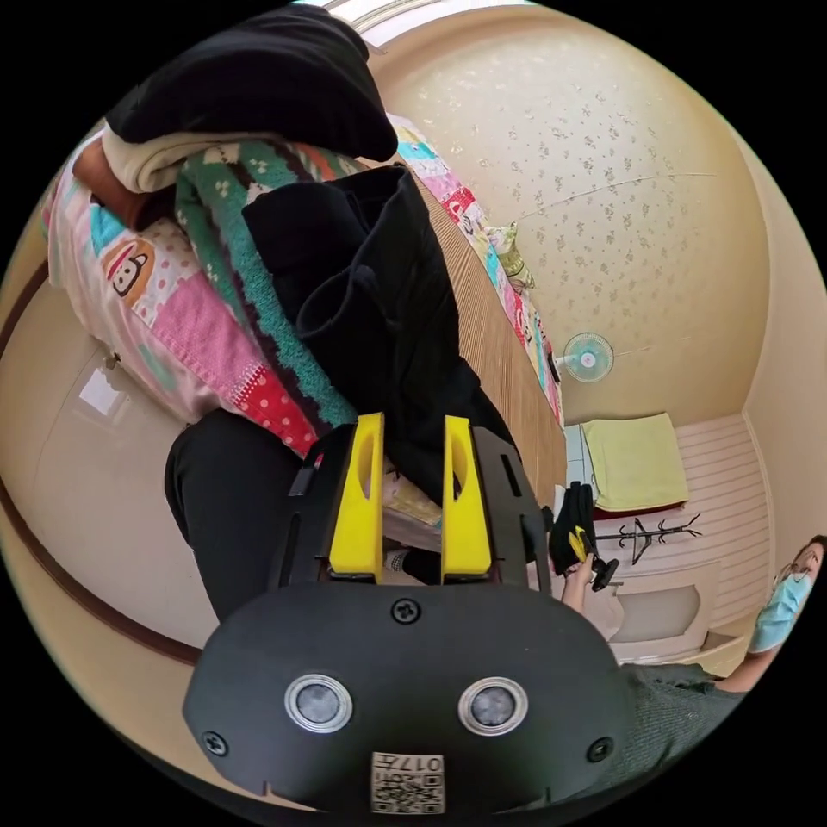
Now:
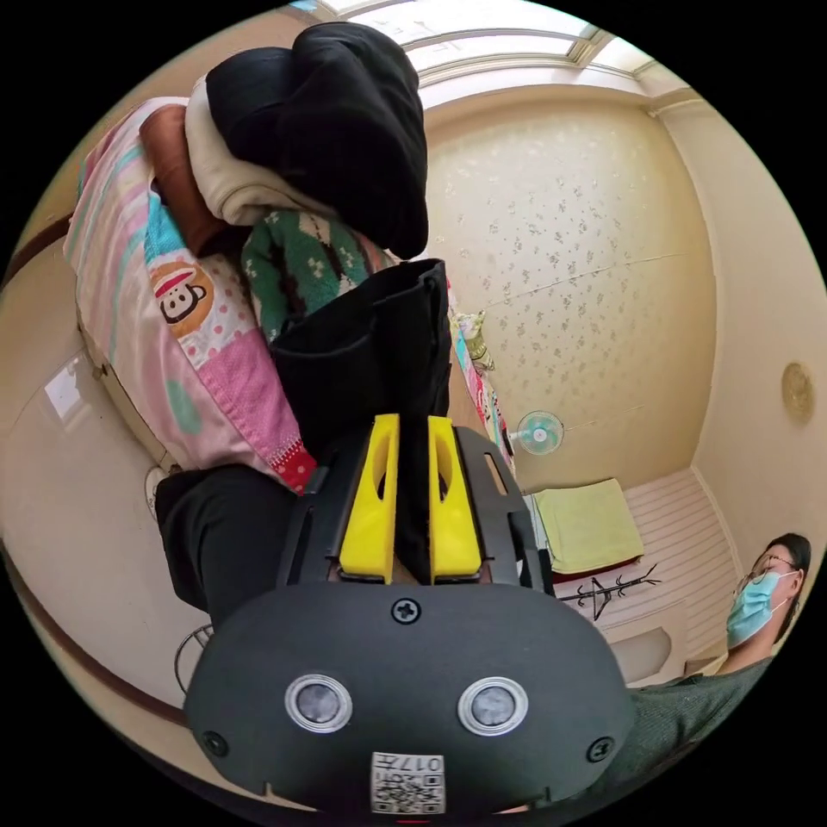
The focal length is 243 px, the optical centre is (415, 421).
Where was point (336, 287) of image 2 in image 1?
[243, 197]
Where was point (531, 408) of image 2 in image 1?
[579, 330]
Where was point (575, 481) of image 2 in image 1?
[625, 412]
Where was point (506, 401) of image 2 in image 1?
[550, 321]
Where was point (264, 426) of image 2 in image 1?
[217, 364]
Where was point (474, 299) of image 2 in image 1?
[504, 210]
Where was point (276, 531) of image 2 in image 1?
[244, 472]
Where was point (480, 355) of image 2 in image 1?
[517, 271]
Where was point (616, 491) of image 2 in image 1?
[667, 427]
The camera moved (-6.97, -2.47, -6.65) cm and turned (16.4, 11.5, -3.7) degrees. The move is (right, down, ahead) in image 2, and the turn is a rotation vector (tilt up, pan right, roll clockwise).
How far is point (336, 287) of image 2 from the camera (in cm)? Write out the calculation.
Match in image 1: (243, 197)
Lens distortion: too large to triangulate
Depth by eye ≈ 18.6 cm
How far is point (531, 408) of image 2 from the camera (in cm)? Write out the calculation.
Match in image 1: (579, 330)
Lens distortion: too large to triangulate
Depth by eye ≈ 209.9 cm
